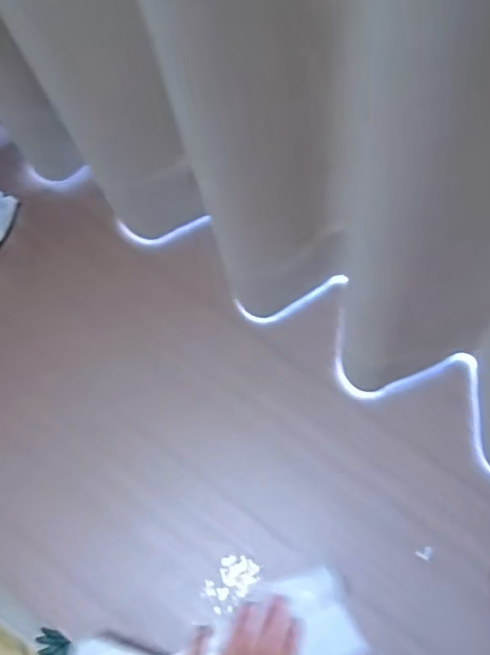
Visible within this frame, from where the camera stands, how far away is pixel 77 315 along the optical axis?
643 mm

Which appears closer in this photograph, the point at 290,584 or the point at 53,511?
the point at 290,584

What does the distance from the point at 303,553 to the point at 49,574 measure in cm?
22.4

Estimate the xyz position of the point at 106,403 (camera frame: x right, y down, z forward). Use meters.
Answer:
(-0.129, 0.074, 0.598)

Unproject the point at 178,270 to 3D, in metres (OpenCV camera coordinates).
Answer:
(-0.064, -0.054, 0.642)

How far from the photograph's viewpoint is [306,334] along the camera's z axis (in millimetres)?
591

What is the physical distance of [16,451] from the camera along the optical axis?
23.29 inches

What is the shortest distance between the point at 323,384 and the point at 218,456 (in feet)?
0.385

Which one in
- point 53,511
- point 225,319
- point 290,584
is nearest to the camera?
point 290,584

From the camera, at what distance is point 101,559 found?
1.768ft

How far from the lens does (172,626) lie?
20.08 inches

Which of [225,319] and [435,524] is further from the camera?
[225,319]

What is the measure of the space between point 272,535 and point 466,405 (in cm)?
20.9

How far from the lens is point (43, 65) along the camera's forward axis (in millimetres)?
472

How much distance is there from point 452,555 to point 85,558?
0.320 metres

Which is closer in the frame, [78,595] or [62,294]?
[78,595]

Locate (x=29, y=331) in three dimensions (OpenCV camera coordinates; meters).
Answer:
(-0.209, 0.007, 0.637)

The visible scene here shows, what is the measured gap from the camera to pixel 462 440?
1.739 ft

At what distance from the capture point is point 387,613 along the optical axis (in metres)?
0.484

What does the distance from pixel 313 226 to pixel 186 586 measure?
31.9cm

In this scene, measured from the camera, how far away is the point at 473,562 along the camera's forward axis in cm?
49.1

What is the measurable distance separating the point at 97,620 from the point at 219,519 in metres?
0.134

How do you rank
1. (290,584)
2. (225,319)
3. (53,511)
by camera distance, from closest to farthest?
(290,584), (53,511), (225,319)
